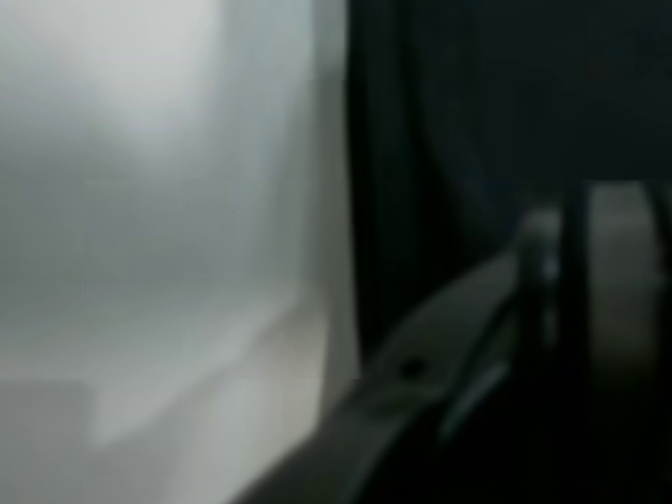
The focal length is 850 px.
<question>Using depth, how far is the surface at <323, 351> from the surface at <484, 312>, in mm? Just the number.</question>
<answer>109</answer>
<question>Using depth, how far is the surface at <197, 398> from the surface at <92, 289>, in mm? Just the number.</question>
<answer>32</answer>
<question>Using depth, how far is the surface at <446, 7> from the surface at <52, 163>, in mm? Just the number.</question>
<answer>89</answer>
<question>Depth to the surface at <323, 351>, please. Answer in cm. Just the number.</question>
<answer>20.1</answer>
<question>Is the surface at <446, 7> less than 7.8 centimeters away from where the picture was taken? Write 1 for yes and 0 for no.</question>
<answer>0</answer>
